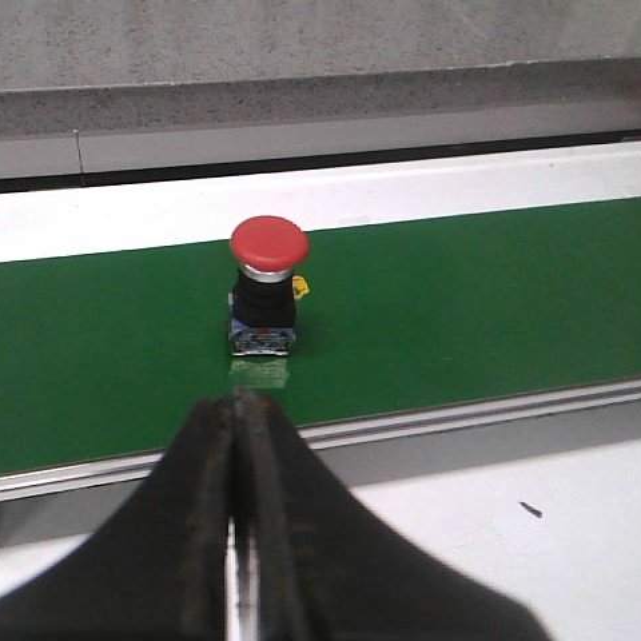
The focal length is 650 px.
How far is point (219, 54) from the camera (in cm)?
55.9
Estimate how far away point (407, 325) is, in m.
0.382
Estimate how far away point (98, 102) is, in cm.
51.9
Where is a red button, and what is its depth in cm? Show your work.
Pixel: (269, 243)
Opposite edges: (230, 244), (307, 244)
Size in pixels = 307 - 230 = 77 px
Actual size ≈ 3.7 cm
Depth = focal length · actual size / size in pixels = 650 · 3.7 / 77 = 31.2 cm
